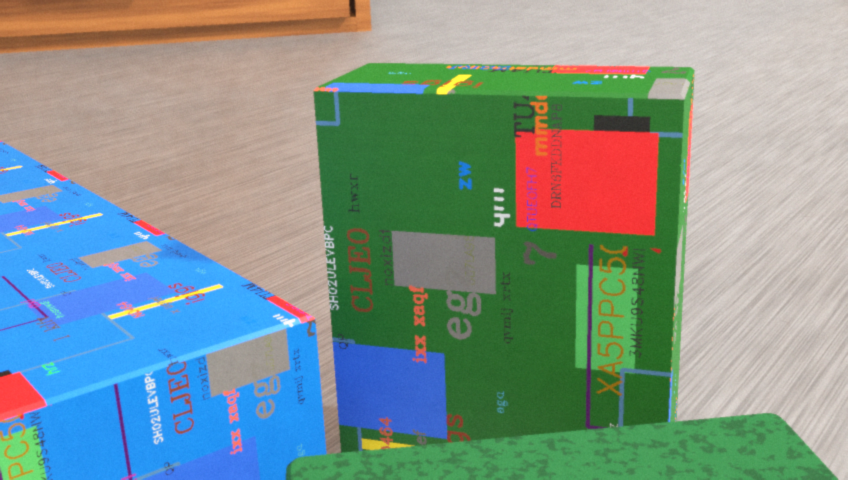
The distance from the camera to the box at pixel <503, 247> is 7.9 inches.
The Euclidean distance from the box at pixel <503, 247> to pixel <142, 172> measures 13.6 inches.
In this image, the depth of pixel <202, 465> is roughly 7.2 inches.
Depth comparison of pixel <495, 60> and pixel <142, 172>: the farther is pixel <495, 60>.
Going straight from pixel <482, 81> to pixel <495, 60> covers 23.9 inches.
